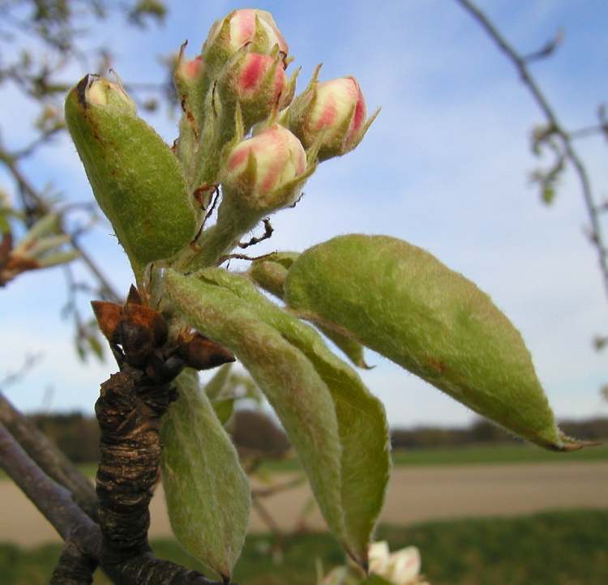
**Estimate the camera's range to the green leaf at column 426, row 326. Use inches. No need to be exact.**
5 in

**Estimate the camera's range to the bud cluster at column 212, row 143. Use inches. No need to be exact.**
6 in

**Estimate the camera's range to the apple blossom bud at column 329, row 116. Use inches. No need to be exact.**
5 in

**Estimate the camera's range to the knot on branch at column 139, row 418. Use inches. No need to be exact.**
5 in

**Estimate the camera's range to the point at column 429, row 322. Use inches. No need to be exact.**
5 in

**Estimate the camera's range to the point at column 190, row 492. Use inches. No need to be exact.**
5 in

